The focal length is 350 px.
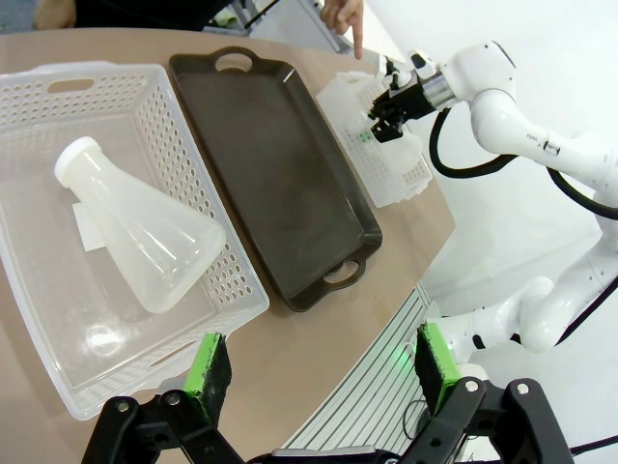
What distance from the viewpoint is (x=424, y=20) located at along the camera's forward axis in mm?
1369

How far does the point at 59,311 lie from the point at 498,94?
0.673 meters

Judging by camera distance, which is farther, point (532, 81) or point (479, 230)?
point (479, 230)

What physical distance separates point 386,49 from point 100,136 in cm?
128.2

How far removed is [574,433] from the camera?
4.351 ft

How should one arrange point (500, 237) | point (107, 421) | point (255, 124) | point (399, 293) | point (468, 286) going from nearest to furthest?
point (107, 421)
point (255, 124)
point (399, 293)
point (500, 237)
point (468, 286)

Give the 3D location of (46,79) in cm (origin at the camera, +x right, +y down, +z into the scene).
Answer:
(-23.8, -14.3, 23.0)

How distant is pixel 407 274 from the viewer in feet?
2.306

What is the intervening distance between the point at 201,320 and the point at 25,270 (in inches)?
7.51

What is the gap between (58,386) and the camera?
6.93 inches

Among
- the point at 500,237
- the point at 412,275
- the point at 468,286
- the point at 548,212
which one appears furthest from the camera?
the point at 468,286

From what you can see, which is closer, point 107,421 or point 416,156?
point 107,421

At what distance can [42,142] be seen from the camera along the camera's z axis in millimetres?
278

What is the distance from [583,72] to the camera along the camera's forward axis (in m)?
1.036

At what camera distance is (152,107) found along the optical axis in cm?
35.0

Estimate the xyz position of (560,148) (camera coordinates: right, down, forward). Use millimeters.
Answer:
(402, -141, 444)

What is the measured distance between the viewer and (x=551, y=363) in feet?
4.487

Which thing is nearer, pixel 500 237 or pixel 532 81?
pixel 532 81

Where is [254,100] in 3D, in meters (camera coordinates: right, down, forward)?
(-0.089, -0.224, 0.540)

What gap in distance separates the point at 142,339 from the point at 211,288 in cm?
9.6

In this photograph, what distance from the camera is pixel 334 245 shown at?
0.559 metres

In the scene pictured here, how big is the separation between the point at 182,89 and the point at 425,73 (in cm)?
42.1

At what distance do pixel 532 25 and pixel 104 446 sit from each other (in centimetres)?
174.8
